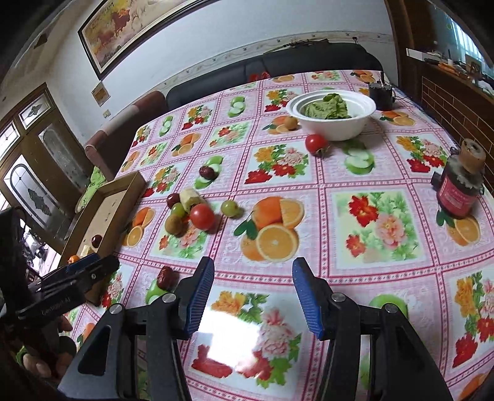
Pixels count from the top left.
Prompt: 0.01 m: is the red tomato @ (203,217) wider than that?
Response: yep

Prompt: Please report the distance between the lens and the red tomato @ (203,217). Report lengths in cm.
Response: 22.6 cm

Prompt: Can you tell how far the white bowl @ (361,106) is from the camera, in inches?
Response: 9.8 in

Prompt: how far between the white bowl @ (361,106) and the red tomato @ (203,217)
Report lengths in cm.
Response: 31.1 cm

